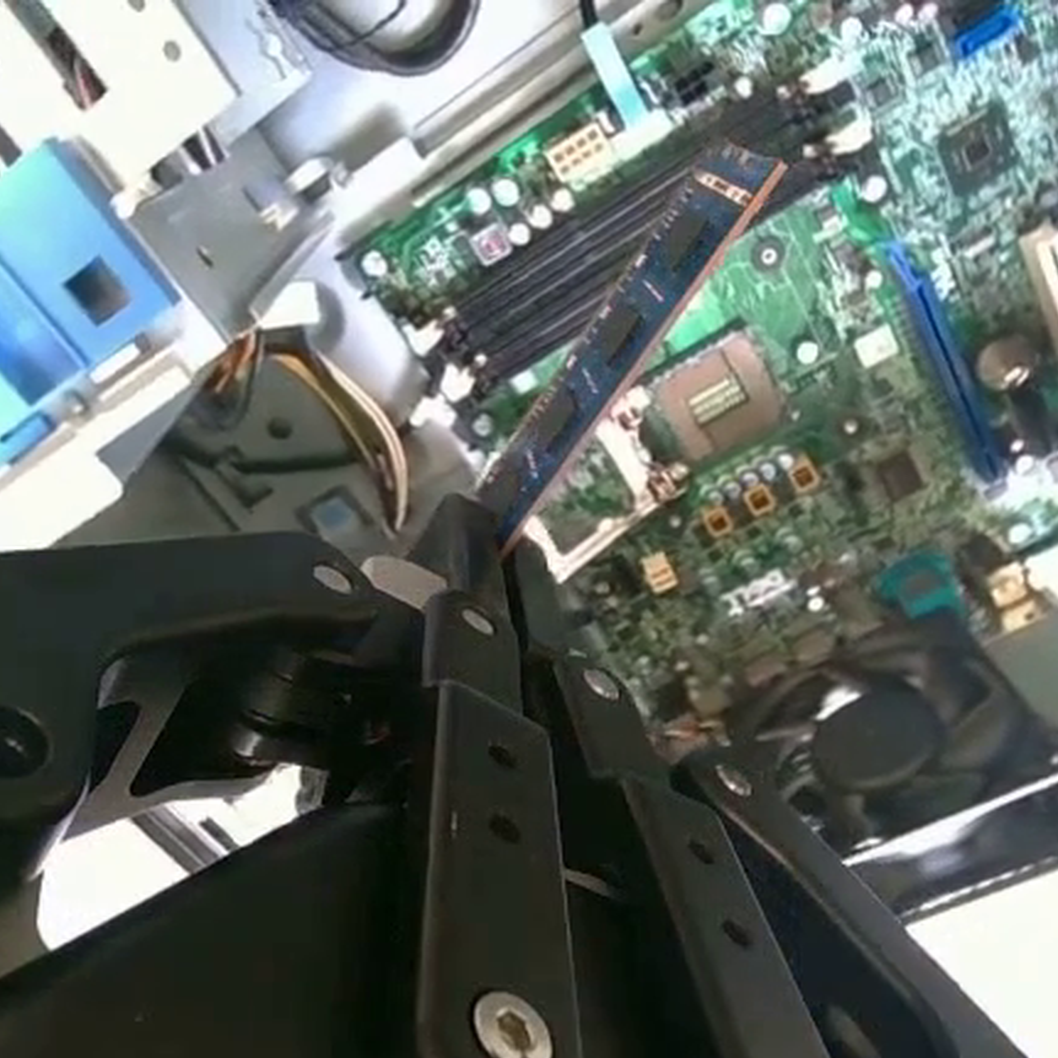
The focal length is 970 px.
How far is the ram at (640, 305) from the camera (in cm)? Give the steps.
Real size ≈ 6.3 cm
Endpoints: (492, 509), (751, 153)
Size in the image = sqrt((751 - 492)^2 + (509 - 153)^2) = 440 px
Depth = focal length * real size / size in the image = 970 * 6.3 / 440 = 13.9 cm
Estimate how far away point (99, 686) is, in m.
0.080
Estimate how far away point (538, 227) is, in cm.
32.8
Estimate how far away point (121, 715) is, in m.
0.092
